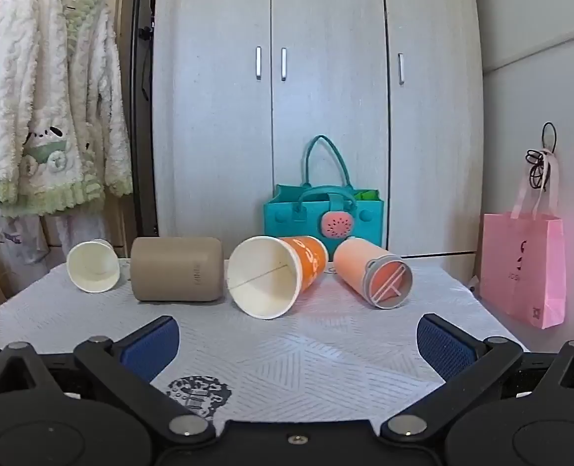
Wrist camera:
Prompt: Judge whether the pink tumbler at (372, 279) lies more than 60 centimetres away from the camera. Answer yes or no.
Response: no

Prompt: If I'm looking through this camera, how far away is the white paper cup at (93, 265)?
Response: 445 millimetres, roughly.

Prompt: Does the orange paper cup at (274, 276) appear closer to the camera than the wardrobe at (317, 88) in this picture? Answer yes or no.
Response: yes

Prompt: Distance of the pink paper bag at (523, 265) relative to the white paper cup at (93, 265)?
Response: Roughly 936 millimetres.

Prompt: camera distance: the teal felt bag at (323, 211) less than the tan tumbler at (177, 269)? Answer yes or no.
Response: no

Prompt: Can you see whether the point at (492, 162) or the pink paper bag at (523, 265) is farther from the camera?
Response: Farther: the point at (492, 162)

